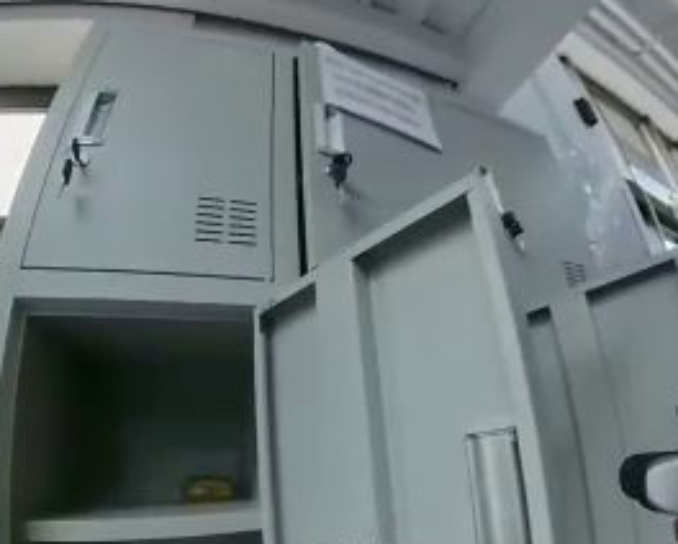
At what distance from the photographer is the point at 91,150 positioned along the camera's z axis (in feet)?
1.444

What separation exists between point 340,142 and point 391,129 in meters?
0.119

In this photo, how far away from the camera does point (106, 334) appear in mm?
411

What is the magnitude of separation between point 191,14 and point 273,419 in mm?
1643

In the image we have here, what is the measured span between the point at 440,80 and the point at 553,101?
831 mm

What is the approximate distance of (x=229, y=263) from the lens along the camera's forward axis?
42.5 centimetres

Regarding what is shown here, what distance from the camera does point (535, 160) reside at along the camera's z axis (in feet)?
2.603

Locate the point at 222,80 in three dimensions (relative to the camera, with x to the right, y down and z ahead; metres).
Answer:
(-0.178, -0.299, 0.584)

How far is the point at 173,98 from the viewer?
0.531m

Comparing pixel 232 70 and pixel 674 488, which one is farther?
pixel 232 70

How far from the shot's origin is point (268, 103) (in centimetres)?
58.5

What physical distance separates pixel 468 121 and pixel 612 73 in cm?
438.7

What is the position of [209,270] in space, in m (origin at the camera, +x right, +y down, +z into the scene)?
(-0.139, -0.004, 0.412)

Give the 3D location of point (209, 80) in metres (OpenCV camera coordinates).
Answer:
(-0.196, -0.296, 0.575)

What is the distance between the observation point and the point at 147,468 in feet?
1.862

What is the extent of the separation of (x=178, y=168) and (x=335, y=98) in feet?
0.839

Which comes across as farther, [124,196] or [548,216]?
[548,216]

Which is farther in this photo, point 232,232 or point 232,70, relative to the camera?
point 232,70

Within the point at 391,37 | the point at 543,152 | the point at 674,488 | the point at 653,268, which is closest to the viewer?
the point at 674,488

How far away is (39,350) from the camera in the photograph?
0.376m

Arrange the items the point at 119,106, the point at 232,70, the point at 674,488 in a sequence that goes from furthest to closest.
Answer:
the point at 232,70, the point at 119,106, the point at 674,488

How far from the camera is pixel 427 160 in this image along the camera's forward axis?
1.991ft

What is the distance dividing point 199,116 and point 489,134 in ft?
1.789
